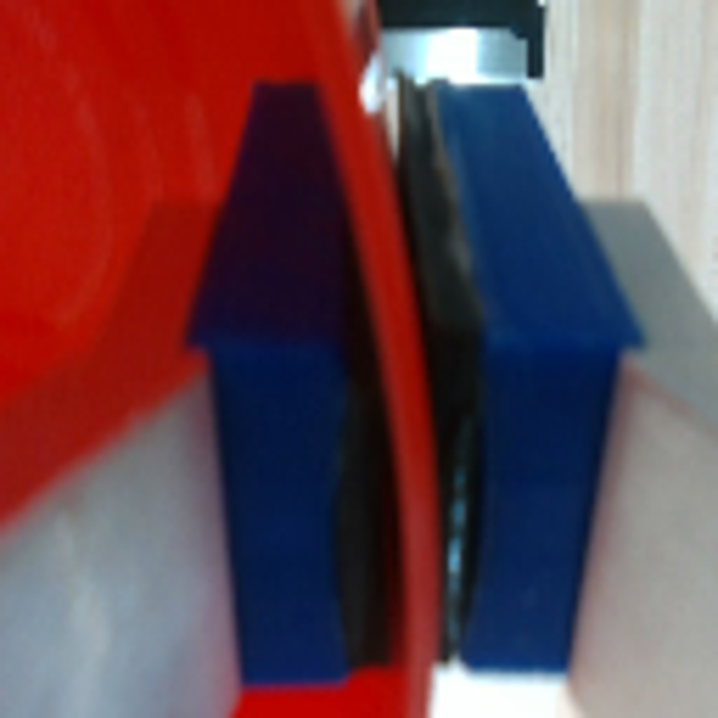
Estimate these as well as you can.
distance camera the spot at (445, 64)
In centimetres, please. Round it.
Close to 28 centimeters.

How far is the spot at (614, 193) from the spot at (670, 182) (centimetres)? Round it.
About 3 centimeters.

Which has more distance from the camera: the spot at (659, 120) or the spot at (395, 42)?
The more distant is the spot at (659, 120).

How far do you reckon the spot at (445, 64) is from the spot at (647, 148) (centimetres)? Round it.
13 centimeters

